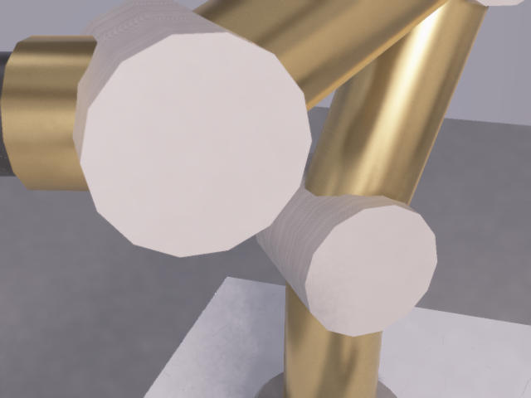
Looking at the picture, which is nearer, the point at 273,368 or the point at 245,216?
the point at 245,216

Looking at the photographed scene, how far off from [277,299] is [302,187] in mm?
331

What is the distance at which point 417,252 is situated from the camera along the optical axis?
1.502 feet

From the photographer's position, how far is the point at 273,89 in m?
0.283

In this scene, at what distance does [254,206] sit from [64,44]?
116 millimetres

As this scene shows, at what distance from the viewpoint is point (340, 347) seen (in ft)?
1.613

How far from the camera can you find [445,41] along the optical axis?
420 mm

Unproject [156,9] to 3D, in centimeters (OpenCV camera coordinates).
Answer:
(-5.3, -9.2, 32.2)

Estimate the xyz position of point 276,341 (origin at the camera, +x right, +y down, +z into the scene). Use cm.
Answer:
(1.2, 15.2, 71.0)

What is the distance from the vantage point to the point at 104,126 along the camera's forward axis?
0.264m

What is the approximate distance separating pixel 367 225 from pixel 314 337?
0.356ft

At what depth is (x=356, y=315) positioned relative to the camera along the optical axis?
461 mm

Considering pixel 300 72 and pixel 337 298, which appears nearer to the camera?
pixel 300 72

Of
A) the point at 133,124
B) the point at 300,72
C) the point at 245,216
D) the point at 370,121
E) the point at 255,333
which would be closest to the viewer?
the point at 133,124

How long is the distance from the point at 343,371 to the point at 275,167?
0.254 metres

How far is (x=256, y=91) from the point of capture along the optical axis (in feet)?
0.920

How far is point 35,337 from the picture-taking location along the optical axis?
7.480 feet

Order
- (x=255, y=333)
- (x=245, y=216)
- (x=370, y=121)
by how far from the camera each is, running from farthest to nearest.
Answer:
(x=255, y=333), (x=370, y=121), (x=245, y=216)

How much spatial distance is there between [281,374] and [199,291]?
6.522ft

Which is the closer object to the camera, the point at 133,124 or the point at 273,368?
the point at 133,124

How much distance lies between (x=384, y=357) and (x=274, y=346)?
115mm

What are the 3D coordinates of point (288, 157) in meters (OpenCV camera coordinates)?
(0.010, -0.018, 0.298)

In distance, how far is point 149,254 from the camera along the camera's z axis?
2.829m
